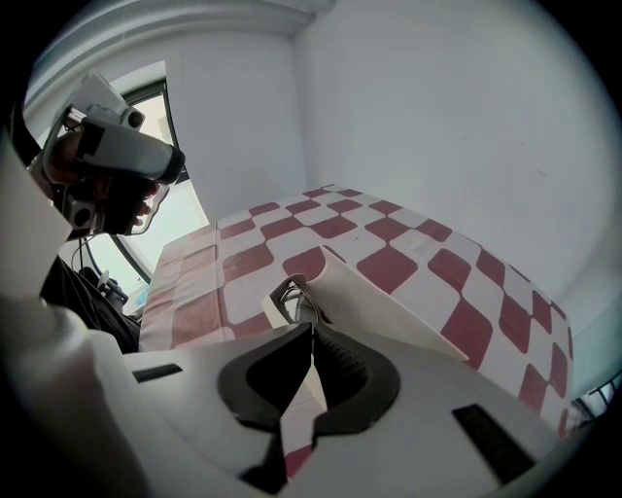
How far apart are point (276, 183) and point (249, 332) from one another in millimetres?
1454

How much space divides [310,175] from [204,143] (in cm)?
101.5

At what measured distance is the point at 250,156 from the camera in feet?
3.52

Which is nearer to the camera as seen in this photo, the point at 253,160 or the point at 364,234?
the point at 364,234

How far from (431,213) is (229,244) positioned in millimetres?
989

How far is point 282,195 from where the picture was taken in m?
1.47

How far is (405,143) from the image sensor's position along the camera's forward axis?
634 mm

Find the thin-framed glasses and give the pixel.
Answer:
(292,293)

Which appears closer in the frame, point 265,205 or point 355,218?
point 355,218

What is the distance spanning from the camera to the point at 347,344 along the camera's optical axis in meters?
0.07

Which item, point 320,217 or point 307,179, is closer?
point 320,217

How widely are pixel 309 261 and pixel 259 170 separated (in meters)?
1.30

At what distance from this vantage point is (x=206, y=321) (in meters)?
0.15

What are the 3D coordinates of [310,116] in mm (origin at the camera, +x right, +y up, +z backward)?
(-18, 1167, -1029)

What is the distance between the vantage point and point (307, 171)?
1456 mm

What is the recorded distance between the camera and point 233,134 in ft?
2.95

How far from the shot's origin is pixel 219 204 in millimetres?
1132

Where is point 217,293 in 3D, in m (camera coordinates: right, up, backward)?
(-0.137, -0.064, -0.185)
